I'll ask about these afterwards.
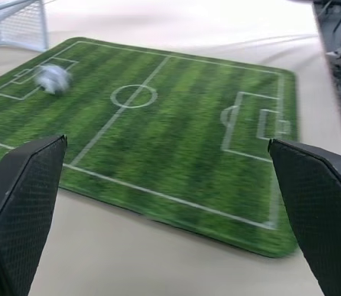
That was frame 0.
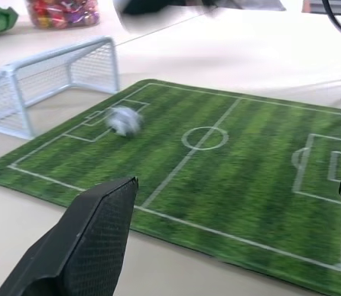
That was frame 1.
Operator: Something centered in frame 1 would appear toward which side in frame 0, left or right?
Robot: Left
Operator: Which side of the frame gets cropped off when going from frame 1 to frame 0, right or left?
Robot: Left
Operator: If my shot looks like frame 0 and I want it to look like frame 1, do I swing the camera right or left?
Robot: Left
